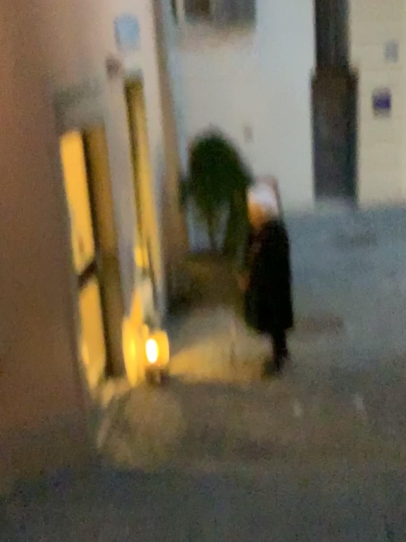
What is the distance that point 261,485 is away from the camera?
3.36 meters

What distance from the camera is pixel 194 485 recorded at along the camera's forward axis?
3.40 metres

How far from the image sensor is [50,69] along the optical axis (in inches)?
187

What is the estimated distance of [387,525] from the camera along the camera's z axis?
9.53 ft

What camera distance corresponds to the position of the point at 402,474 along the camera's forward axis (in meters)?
3.37

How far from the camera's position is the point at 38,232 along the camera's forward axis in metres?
4.49

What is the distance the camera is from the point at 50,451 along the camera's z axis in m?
4.50
